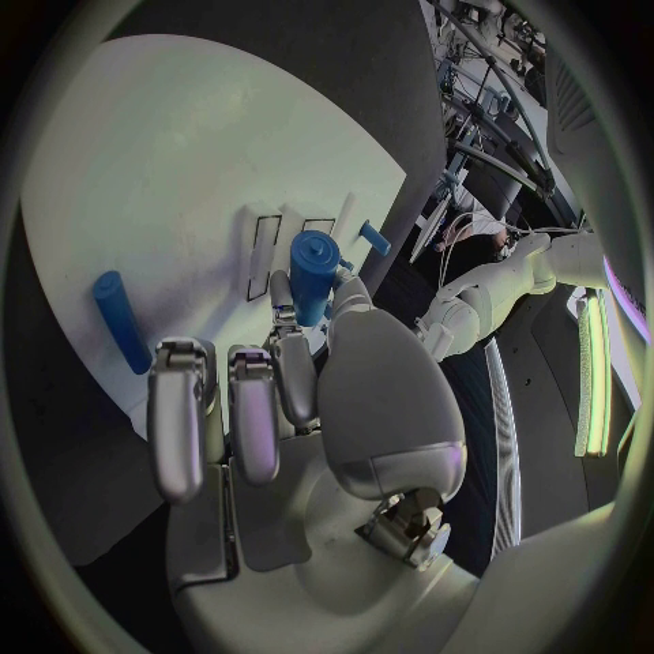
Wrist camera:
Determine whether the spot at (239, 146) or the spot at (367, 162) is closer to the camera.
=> the spot at (239, 146)
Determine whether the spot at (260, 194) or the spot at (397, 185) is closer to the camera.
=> the spot at (260, 194)
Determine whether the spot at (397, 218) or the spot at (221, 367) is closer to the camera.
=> the spot at (221, 367)
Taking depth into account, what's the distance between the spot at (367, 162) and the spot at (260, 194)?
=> about 0.123 meters
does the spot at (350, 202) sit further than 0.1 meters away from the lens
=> yes
